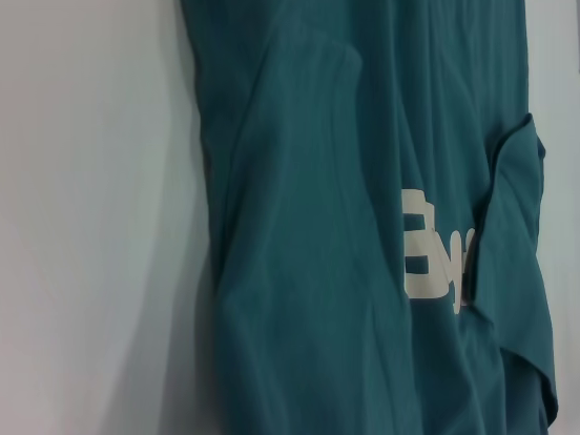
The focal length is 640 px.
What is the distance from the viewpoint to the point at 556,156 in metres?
0.697

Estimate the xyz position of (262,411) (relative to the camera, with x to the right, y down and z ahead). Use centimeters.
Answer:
(-0.8, 5.9, 19.3)

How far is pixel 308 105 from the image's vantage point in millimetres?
231

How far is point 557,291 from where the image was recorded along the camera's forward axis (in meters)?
0.642

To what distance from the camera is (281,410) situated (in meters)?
0.202

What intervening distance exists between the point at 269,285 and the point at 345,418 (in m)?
0.066

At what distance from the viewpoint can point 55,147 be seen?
0.506 ft

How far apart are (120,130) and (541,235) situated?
20.34 inches

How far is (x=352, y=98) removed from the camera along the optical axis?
0.915 feet

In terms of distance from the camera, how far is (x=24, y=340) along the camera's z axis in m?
0.142

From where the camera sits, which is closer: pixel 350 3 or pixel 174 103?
pixel 174 103

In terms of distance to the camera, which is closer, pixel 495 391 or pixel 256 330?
pixel 256 330

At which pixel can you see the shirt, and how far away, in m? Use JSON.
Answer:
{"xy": [330, 180], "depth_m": 0.256}

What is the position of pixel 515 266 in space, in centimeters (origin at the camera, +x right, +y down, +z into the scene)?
(15.4, 3.3, 43.9)

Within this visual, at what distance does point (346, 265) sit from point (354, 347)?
0.108 feet

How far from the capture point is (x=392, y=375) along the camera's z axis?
272 millimetres

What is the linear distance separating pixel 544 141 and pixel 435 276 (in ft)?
1.322

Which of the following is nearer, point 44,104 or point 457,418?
point 44,104
